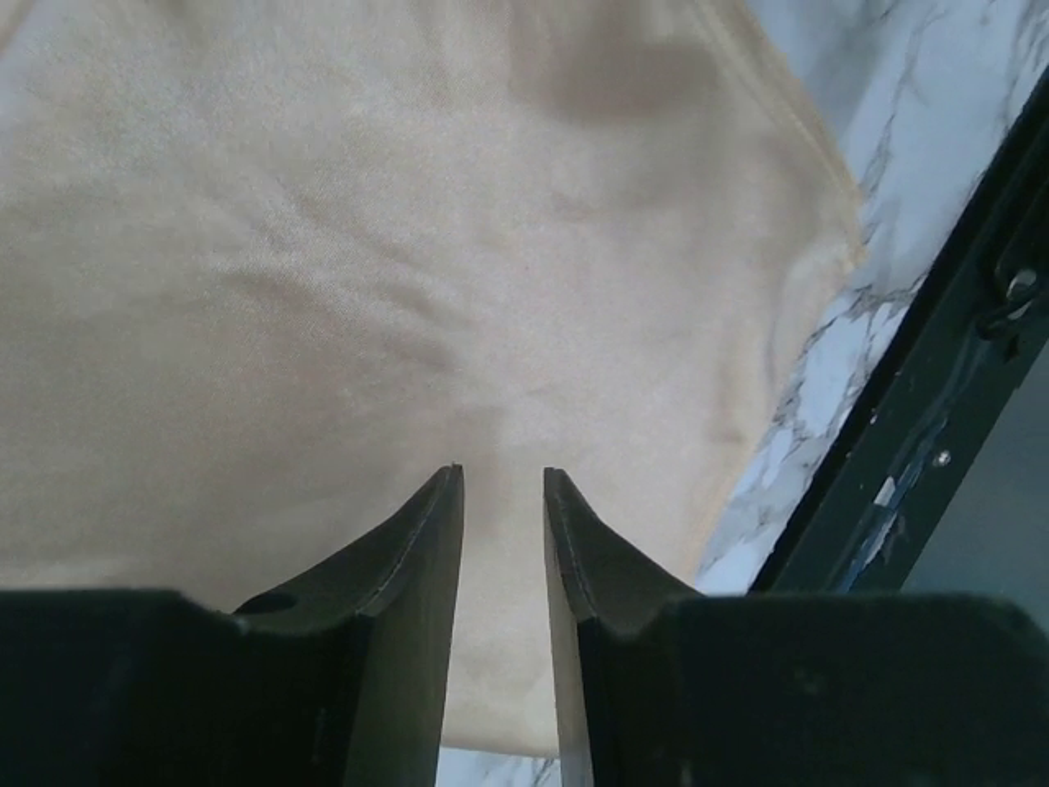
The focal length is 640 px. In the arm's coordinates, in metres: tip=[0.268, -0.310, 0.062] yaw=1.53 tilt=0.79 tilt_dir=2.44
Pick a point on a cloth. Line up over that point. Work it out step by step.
Cloth: at (333, 250)
Going straight down, the gripper lands at: (432, 433)
Offset right in the picture: about -0.024 m
Offset up in the picture: about 0.052 m
Picture right, in the arm's axes = (cos(yaw), sin(yaw)) = (cos(1.53), sin(1.53)) = (0.041, 0.999)
Picture up, in the arm's axes = (-sin(yaw), cos(yaw)) = (-0.999, 0.041)
Move = offset right * picture right + offset up * picture up = -0.024 * (0.041, 0.999) + 0.052 * (-0.999, 0.041) = (-0.053, -0.022) m
New position = tip + move = (0.268, -0.310) + (-0.053, -0.022) = (0.215, -0.332) m
Length of the move = sqrt((-0.053)^2 + (-0.022)^2) = 0.057 m
Lined up before the move (within 0.02 m)? 0.057 >= 0.02, so no
